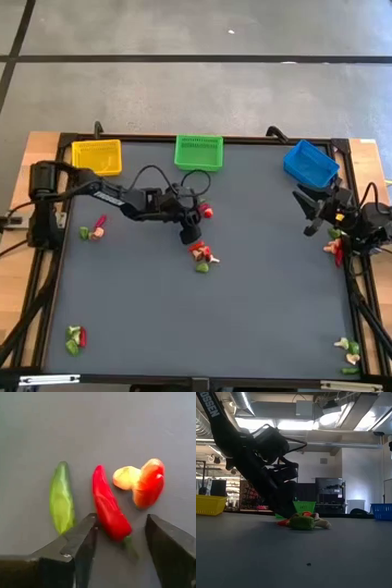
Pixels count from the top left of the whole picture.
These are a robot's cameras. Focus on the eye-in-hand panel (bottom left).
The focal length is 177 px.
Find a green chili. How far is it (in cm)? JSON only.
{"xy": [61, 498], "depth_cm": 10.4}
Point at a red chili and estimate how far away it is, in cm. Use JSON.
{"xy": [109, 508], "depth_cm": 10.2}
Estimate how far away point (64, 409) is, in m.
0.146
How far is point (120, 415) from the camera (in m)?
0.143
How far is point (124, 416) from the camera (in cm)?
14.3
